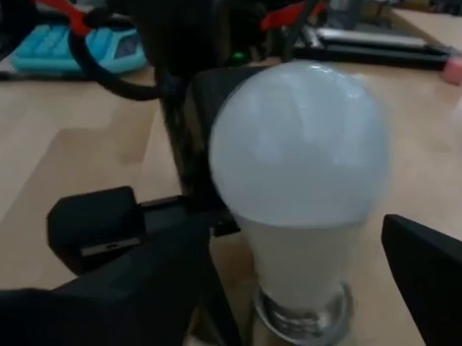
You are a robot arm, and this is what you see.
Going left to right through the image, is the bulb @ [299, 141] the first of the bulb @ [299, 141] and the teal calculator @ [41, 56] you would count?
no
Towing the bulb @ [299, 141] and the teal calculator @ [41, 56] away from the lens together, is the bulb @ [299, 141] the trailing one?
yes
Assuming they are the same real size, which would fill more of this camera's frame, the teal calculator @ [41, 56] or the bulb @ [299, 141]?
the bulb
Suppose a bug flipped the camera feed horizontally. Would the teal calculator @ [41, 56] then show up to the left or right of the bulb @ [299, 141]?
right
